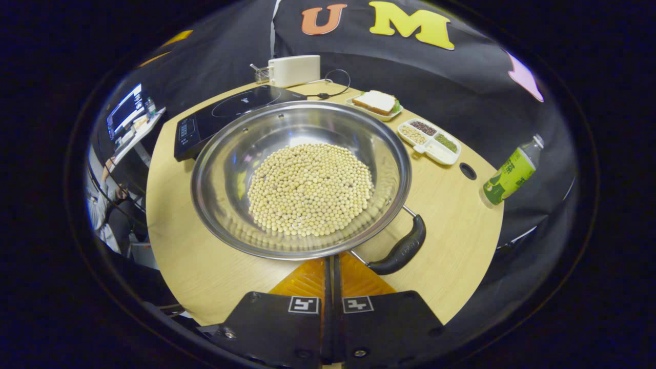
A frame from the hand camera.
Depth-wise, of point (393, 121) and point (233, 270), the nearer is point (233, 270).
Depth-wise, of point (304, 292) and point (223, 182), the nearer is point (304, 292).
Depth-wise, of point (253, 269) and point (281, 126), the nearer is point (253, 269).
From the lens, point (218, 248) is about 170 millimetres away.
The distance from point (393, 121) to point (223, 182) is 417 millimetres.
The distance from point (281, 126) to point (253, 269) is 240 millimetres.
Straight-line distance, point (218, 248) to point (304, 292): 163 millimetres.
